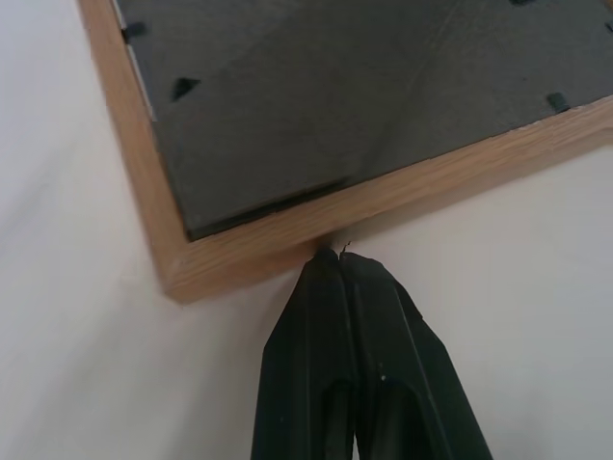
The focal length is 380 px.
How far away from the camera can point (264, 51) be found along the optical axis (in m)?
0.091

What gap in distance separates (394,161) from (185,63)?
5.6cm

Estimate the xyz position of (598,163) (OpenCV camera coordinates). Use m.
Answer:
(0.086, -0.020, 0.110)

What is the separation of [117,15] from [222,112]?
0.048 meters

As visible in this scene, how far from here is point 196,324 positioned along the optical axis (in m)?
0.094

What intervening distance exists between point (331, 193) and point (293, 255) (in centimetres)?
1.6

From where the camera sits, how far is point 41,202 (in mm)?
103

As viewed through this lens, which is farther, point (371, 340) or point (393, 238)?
point (393, 238)

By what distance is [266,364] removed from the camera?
64 mm

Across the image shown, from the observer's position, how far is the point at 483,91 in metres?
0.099

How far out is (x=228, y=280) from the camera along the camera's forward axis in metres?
0.087

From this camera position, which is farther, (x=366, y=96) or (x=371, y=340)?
(x=366, y=96)

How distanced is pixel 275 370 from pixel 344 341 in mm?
12

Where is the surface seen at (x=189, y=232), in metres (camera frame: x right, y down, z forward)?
(-0.026, 0.001, 0.083)

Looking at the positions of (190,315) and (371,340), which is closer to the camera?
(371,340)

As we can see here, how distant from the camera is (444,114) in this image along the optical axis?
0.314 ft

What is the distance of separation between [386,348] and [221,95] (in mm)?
66

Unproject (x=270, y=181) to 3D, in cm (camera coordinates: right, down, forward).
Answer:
(-0.8, -1.1, 8.3)

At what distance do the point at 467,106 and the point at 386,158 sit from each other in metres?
0.028

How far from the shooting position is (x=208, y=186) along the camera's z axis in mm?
83

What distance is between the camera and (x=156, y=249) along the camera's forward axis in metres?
0.084
